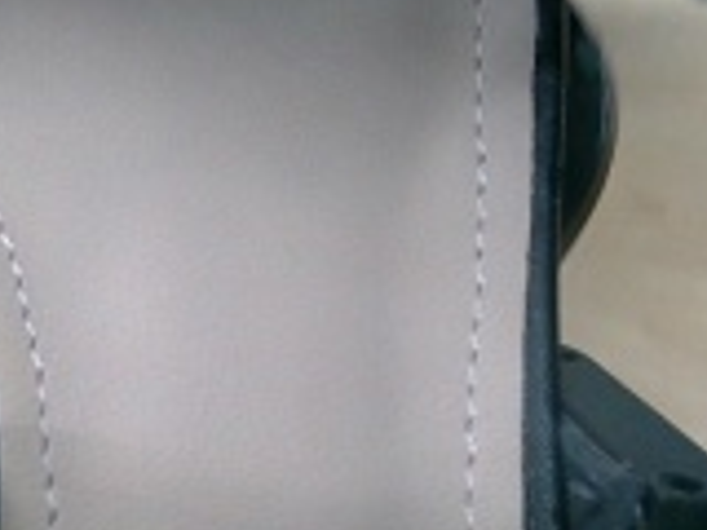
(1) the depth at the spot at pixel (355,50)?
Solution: I'd estimate 9.1 centimeters.
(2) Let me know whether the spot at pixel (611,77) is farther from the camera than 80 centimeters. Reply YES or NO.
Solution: NO
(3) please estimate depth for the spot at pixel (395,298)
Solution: It's about 9.0 centimeters away.
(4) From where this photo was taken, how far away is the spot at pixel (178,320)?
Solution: Roughly 8.7 centimeters from the viewpoint.
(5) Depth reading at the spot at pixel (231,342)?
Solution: I'd say 8.7 centimeters.
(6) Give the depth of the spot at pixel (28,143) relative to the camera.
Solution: 8.6 centimeters.
